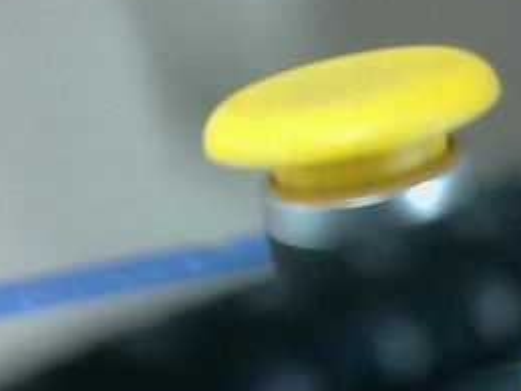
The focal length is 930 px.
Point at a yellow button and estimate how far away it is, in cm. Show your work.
Position in the image: (357, 123)
Opposite edges: (213, 159), (500, 88)
Span in the image = √((500 - 213)² + (159 - 88)²) = 296 px
True span ≈ 5.1 cm
Depth = focal length × true span / span in the image = 930 × 5.1 / 296 = 16.0 cm
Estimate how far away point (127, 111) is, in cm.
23.7
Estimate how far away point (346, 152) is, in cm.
14.6
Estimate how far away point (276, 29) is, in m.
0.23
